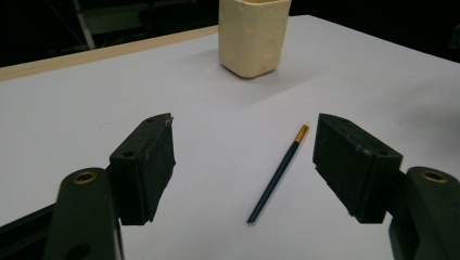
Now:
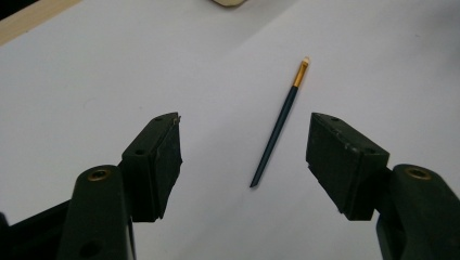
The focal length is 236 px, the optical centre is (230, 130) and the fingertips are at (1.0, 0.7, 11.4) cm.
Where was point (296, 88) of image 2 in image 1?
[298, 143]
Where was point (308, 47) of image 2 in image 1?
[309, 115]
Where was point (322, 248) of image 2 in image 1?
out of view
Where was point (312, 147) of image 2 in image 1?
[320, 149]
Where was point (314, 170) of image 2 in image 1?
[322, 172]
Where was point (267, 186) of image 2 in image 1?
[265, 224]
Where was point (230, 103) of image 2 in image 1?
[235, 146]
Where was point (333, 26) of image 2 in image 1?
[331, 104]
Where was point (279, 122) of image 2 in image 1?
[281, 168]
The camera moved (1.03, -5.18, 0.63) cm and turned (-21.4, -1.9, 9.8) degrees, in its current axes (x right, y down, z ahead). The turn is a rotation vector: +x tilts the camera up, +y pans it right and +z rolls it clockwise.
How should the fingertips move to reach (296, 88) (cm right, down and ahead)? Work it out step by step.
In image 1: (298, 143)
Lens distortion: small
Without the rotation = (298, 143) rotated by (21.4, 1.9, -9.8) degrees = (304, 38)
Shift in y = 38 - 88 = -50 px
Pixels from centre = 38 - 130 = -92 px
Depth = (focal length * move down - pixels from centre * move ahead) / shift = (236 * (-5.18) - (-92) * 0.63) / (-50) = (-1222.48 - (-57.96)) / (-50) = -1164.52 / (-50) = 23.3 cm
Right of the camera = (x - centre x) * depth / focal length = (296 - 230) * 23.3 / 236 = 6.5 cm
Down from the camera = (y - centre y) * depth / focal length = (88 - 130) * 23.3 / 236 = -4.1 cm
From the fingertips = (right, down, depth) - fingertips = (6.5, -4.1, 23.3) - (1.0, 0.7, 11.4) = (5.5, -4.8, 11.9) cm
Is that point where the fingertips would close? no
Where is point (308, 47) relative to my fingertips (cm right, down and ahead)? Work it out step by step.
In image 1: (309, 115)
Lens distortion: small
Without the rotation = (309, 115) rotated by (21.4, 1.9, -9.8) degrees = (315, 3)
Shift in y = 3 - 47 = -44 px
Pixels from centre = 3 - 130 = -127 px
Depth = (focal length * move down - pixels from centre * move ahead) / shift = (236 * (-5.18) - (-127) * 0.63) / (-44) = (-1222.48 - (-80.01)) / (-44) = -1142.47 / (-44) = 26.0 cm
Right of the camera: about 8.7 cm
Down from the camera: about -9.2 cm
From the fingertips = (right, down, depth) - fingertips = (8.7, -9.2, 26.0) - (1.0, 0.7, 11.4) = (7.7, -9.9, 14.6) cm
Is that point where the fingertips would close? no
